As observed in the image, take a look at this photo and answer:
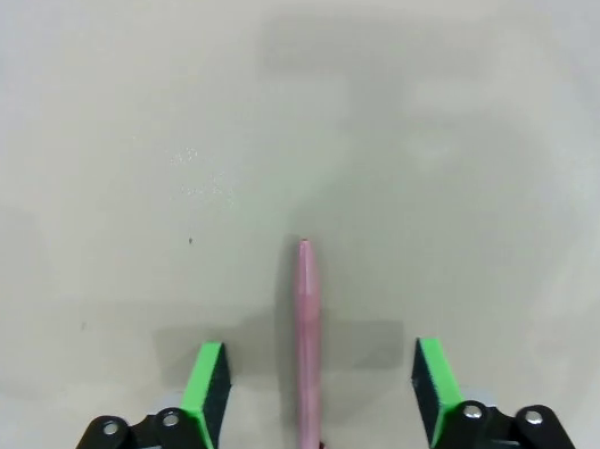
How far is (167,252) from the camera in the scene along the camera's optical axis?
0.473ft

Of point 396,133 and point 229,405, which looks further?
point 229,405

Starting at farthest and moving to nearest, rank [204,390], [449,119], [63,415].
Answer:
[63,415]
[449,119]
[204,390]

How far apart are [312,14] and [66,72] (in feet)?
0.29

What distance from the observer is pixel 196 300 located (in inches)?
5.88

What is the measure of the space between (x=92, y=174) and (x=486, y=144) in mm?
143

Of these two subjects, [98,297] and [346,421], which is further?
[346,421]

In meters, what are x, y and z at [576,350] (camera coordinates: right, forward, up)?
(0.138, 0.168, -0.062)

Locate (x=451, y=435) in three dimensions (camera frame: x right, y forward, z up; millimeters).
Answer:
(37, 88, -52)

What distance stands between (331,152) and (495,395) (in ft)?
0.45

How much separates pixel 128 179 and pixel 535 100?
0.501 feet

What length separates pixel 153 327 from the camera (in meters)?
0.15

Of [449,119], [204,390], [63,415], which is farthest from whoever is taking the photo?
[63,415]

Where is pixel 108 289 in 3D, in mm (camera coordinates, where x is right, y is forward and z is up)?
(-74, 147, -24)

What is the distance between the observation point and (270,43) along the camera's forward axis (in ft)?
0.42

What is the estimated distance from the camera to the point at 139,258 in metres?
0.14

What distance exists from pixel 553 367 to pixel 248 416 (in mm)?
149

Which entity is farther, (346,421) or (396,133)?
(346,421)

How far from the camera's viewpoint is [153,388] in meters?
0.16

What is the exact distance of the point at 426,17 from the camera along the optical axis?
127 mm

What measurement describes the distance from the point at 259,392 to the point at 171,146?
10.3 cm

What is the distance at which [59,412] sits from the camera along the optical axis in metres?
0.16

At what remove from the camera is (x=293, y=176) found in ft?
0.46
